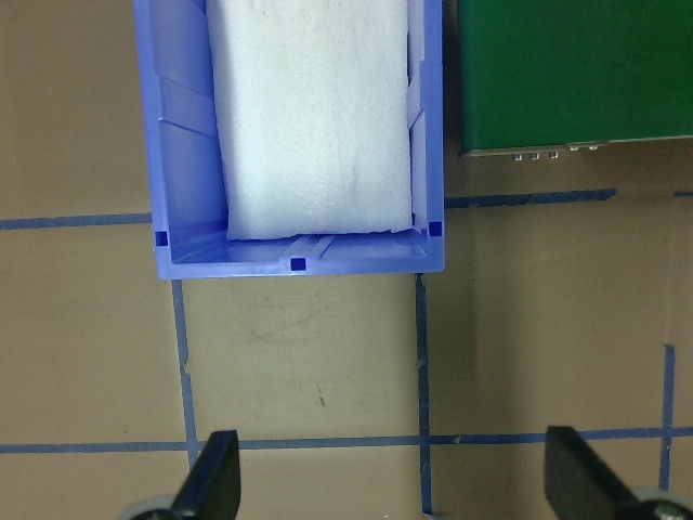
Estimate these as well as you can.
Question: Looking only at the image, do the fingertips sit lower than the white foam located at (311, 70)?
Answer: Yes.

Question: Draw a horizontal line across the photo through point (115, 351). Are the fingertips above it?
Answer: No.

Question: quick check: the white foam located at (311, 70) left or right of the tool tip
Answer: Left!

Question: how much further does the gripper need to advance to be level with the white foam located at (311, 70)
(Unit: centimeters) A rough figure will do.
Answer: 29 cm.

